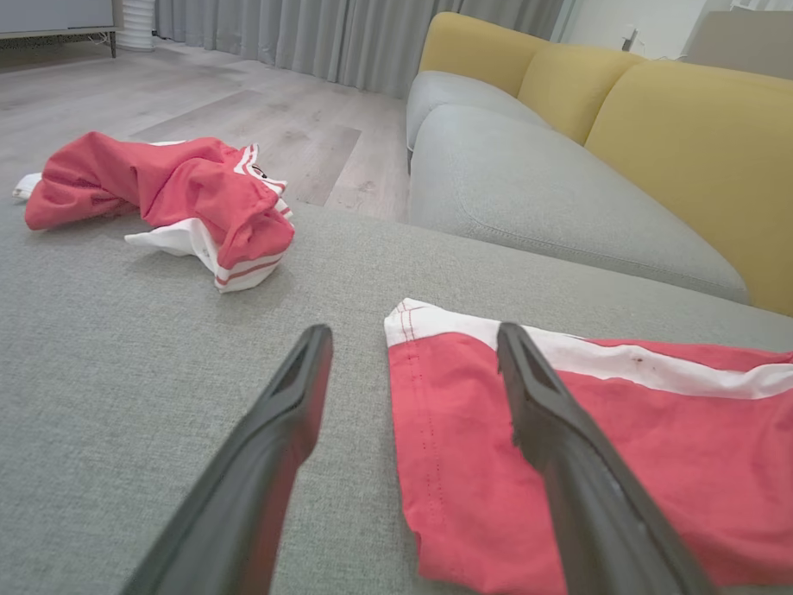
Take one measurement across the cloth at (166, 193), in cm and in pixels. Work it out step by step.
Physical size ≈ 18.3 cm
Opposite edges: (52, 156), (292, 235)
Size in the image = sqrt((292 - 52)^2 + (235 - 156)^2) = 253 px
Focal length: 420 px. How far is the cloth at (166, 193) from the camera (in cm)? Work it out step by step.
Depth = focal length * physical size / size in the image = 420 * 18.3 / 253 = 30.4 cm
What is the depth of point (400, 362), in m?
0.246
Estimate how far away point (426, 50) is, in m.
2.594
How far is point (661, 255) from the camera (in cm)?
68.1
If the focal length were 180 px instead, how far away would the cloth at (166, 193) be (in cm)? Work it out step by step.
Depth = focal length * physical size / size in the image = 180 * 18.3 / 253 = 13.0 cm
